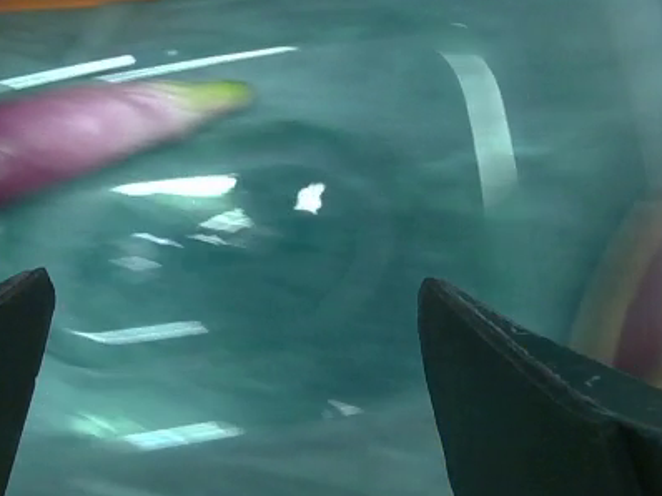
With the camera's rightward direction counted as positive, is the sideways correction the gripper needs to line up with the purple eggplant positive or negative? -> negative
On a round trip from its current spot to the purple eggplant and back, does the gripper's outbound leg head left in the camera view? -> yes
